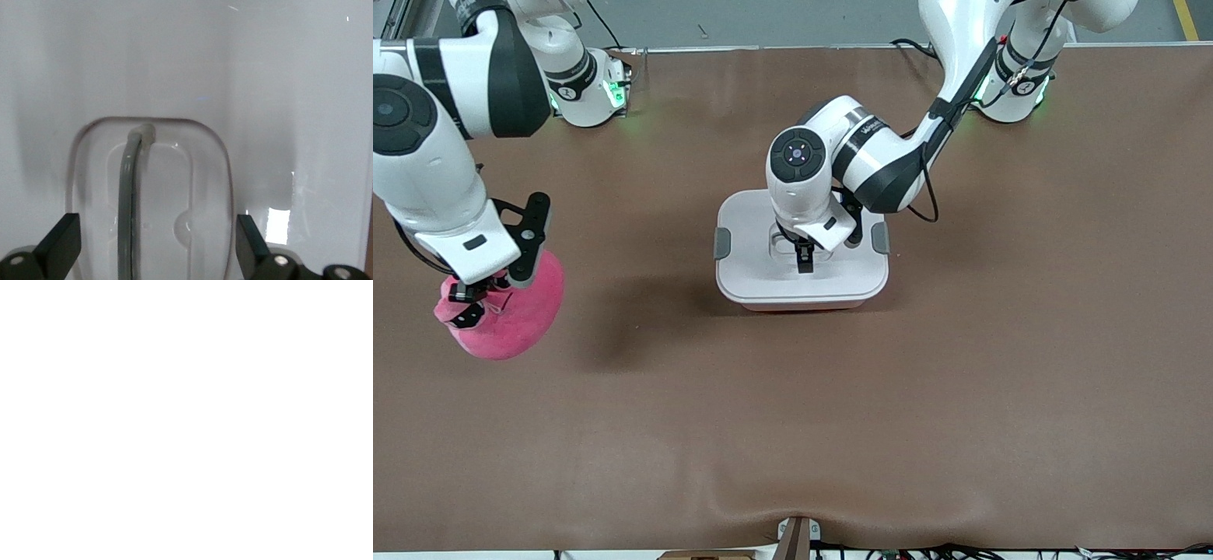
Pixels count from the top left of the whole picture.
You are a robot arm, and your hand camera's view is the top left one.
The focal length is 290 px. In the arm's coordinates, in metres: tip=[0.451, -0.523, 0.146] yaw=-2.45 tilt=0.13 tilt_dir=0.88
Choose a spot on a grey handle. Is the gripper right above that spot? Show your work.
Grey handle: at (129, 194)
Where the gripper would land: (157, 232)
Offset right in the picture ≈ -0.014 m
Offset up in the picture ≈ 0.024 m
Picture right, in the arm's axes = (cos(yaw), sin(yaw)) = (cos(-2.45), sin(-2.45)) = (-0.770, -0.638)
Picture up, in the arm's axes = (-sin(yaw), cos(yaw)) = (0.638, -0.770)
Move = offset right * picture right + offset up * picture up = -0.014 * (-0.770, -0.638) + 0.024 * (0.638, -0.770) = (0.026, -0.010) m
Target = tip + move = (0.451, -0.523) + (0.026, -0.010) = (0.477, -0.533) m
Distance to move = sqrt(0.026^2 + (-0.010)^2) = 0.028 m
Lined up (within 0.02 m)? 0.028 >= 0.02, so no
